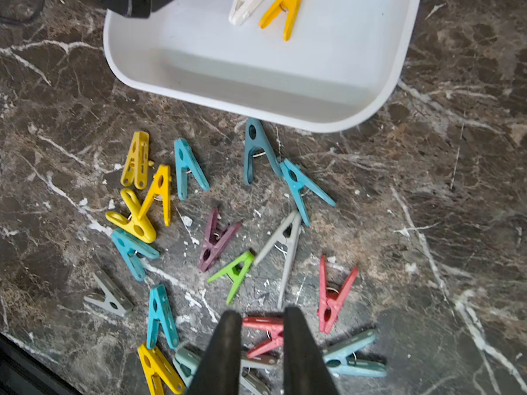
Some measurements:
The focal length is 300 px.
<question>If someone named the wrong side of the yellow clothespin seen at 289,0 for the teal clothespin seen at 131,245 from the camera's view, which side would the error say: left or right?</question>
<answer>right</answer>
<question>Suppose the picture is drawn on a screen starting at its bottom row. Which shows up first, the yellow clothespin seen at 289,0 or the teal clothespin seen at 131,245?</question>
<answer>the teal clothespin</answer>
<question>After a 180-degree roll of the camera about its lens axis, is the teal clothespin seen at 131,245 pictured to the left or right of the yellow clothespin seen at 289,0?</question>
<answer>right</answer>
